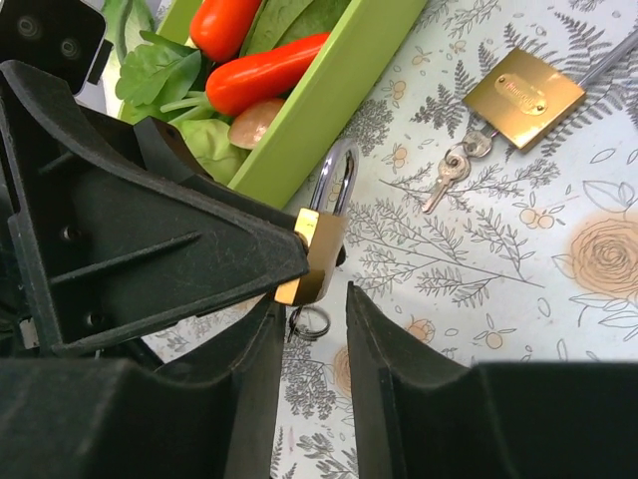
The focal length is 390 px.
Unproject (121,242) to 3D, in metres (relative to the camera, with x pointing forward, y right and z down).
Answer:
(0.131, -0.066, 0.000)

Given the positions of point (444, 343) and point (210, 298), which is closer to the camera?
point (210, 298)

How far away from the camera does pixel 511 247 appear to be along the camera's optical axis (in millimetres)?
235

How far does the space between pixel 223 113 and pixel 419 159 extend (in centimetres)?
17.5

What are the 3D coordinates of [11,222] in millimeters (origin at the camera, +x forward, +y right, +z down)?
(123, -98, -7)

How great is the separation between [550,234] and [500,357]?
3.03 inches

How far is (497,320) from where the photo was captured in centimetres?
23.1

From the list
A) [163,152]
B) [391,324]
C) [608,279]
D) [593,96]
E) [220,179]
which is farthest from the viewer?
[220,179]

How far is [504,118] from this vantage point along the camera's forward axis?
24.0 cm

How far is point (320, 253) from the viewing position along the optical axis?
125 mm

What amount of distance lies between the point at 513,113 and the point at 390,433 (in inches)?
9.33

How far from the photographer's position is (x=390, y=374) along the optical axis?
0.226 ft

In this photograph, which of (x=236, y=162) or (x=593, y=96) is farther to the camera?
(x=236, y=162)

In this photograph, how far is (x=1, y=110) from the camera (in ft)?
0.410

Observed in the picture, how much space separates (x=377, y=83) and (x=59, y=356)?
30.0 centimetres

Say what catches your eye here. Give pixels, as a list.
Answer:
- small key ring (311, 321)

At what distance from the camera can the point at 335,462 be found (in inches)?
10.73

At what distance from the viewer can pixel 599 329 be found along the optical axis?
0.200 meters
